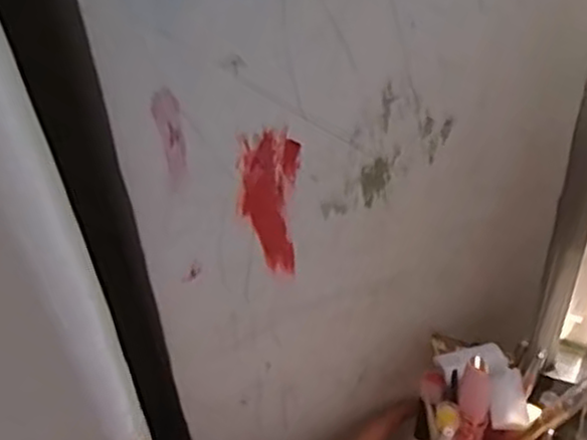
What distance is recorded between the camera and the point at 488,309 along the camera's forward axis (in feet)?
1.777

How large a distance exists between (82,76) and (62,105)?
0.073 feet

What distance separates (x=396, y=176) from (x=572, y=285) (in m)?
0.238

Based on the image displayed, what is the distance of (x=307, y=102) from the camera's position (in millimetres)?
374

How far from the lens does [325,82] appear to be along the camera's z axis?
37.2cm

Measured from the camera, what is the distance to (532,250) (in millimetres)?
521

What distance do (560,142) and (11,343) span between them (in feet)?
1.108

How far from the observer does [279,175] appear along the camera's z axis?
1.288 feet

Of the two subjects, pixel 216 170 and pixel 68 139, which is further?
pixel 216 170

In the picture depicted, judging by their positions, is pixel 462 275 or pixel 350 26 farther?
pixel 462 275

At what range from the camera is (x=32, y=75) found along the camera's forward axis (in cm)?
27.3

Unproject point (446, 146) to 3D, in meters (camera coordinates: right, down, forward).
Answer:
(0.088, -0.042, 0.431)

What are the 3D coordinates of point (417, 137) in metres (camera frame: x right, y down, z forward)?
(0.069, -0.045, 0.417)

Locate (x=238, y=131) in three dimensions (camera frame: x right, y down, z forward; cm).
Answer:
(-2.6, -4.2, 36.8)

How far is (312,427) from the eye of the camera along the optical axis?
1.765 feet

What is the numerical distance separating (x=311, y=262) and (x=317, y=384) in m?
0.112

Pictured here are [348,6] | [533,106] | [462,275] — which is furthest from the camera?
[462,275]

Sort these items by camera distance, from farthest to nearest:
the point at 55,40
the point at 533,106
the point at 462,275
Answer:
the point at 462,275
the point at 533,106
the point at 55,40

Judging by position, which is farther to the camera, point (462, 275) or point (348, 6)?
point (462, 275)

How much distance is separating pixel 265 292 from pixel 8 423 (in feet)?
0.504

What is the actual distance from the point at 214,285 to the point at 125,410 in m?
0.084

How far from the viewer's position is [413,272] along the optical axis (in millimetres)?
477

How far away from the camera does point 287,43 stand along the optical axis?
0.353 meters
